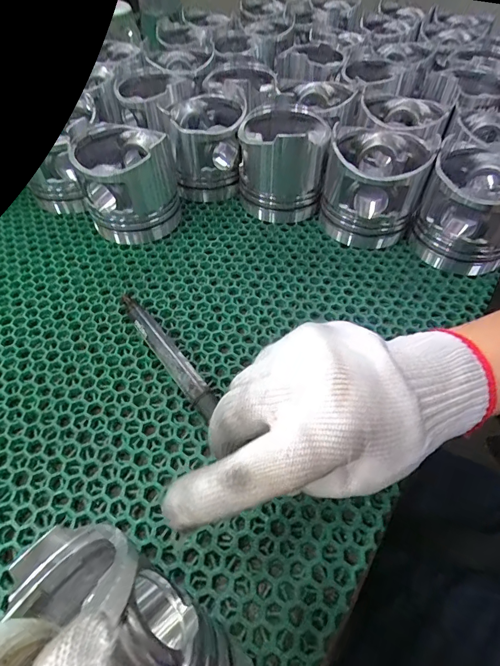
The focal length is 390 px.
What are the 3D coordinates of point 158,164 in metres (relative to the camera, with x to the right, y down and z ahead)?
(-0.083, -0.153, 0.355)

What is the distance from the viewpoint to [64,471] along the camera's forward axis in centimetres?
24.9

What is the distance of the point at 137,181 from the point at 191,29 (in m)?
0.378

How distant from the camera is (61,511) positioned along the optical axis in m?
0.235

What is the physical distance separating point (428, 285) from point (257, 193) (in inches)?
7.31

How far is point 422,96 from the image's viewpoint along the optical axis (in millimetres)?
434

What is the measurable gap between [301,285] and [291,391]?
7.85 inches

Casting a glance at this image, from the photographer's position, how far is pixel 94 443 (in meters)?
0.260

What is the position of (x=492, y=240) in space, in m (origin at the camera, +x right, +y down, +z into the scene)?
(0.201, -0.076, 0.323)

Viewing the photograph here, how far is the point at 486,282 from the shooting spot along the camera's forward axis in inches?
13.83

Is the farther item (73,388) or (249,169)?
(249,169)

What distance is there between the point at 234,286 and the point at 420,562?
299mm

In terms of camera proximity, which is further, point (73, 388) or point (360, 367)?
point (73, 388)

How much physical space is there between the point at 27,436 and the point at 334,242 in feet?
1.005

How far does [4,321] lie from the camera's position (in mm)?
325

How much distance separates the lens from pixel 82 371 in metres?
0.295

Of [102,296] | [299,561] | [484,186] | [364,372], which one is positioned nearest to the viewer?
[364,372]

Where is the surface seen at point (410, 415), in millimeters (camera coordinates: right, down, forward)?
(69, 36, 168)

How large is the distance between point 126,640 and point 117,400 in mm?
175

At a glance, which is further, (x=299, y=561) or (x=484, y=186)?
(x=484, y=186)

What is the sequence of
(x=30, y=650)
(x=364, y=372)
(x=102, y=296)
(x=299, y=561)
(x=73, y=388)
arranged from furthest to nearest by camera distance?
(x=102, y=296) > (x=73, y=388) > (x=299, y=561) > (x=364, y=372) > (x=30, y=650)

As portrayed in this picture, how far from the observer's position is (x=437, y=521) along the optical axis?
35.6 centimetres

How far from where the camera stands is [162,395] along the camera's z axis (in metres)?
0.282
